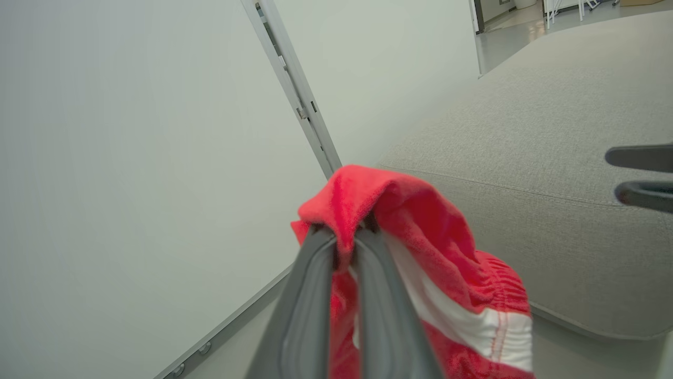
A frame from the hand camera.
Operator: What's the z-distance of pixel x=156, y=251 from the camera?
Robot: 61.3 cm
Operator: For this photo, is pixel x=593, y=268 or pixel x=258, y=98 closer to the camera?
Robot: pixel x=593, y=268
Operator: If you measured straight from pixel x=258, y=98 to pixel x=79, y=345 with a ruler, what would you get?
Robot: 72.6 cm
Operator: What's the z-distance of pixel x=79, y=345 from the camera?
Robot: 54.5 cm
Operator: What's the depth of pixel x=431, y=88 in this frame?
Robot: 108.8 cm
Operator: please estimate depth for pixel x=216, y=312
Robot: 72.0 cm
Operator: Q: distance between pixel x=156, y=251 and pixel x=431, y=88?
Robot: 111.5 cm
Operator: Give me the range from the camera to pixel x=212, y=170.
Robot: 66.1 cm
